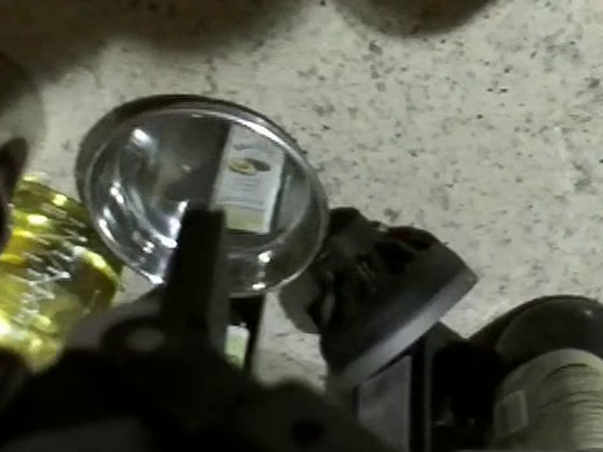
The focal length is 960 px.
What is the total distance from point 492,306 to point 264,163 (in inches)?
6.60

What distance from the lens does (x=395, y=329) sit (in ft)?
1.584

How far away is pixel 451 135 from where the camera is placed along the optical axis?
1.641 ft

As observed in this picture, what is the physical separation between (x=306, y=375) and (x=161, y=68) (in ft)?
0.752

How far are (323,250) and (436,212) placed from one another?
2.65 inches

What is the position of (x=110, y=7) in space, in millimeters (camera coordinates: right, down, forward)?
(-96, -110, 472)

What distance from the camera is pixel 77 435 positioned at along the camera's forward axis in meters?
0.115

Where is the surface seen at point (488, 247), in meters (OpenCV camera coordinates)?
(0.106, 0.012, 0.548)

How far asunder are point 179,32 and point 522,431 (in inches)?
10.72

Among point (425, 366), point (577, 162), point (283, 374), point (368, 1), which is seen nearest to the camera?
point (368, 1)

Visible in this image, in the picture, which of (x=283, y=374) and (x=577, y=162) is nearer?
(x=577, y=162)

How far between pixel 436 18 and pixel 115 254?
0.221 metres

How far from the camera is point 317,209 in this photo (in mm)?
518

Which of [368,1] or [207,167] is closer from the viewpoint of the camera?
[368,1]

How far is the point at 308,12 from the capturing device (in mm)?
462

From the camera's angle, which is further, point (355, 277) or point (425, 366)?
point (425, 366)

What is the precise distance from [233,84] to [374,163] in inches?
3.47

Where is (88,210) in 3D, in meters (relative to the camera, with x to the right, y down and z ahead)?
(-0.117, -0.009, 0.527)

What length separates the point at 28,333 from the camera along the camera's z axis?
1.663 ft

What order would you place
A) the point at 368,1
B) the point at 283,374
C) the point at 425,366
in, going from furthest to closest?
1. the point at 283,374
2. the point at 425,366
3. the point at 368,1

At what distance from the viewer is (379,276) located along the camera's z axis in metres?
0.500

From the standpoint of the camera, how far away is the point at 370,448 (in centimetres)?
9.2

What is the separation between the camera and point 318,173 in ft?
1.728
